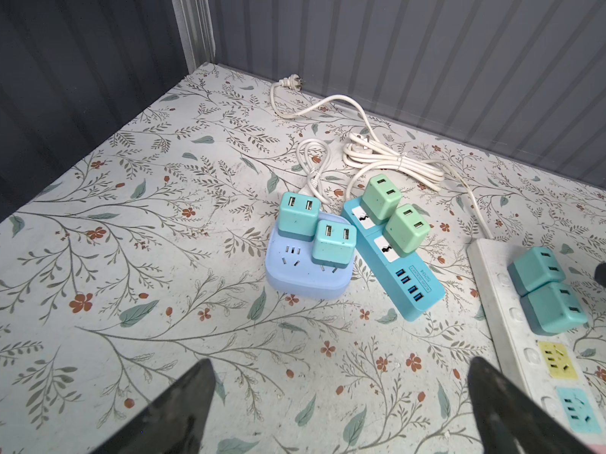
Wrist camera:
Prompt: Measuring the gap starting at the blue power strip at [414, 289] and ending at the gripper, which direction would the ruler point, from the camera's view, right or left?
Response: left

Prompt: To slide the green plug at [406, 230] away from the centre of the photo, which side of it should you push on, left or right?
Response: left

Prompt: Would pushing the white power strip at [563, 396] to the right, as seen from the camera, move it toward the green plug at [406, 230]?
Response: no

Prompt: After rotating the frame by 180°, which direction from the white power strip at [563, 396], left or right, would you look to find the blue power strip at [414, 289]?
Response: right

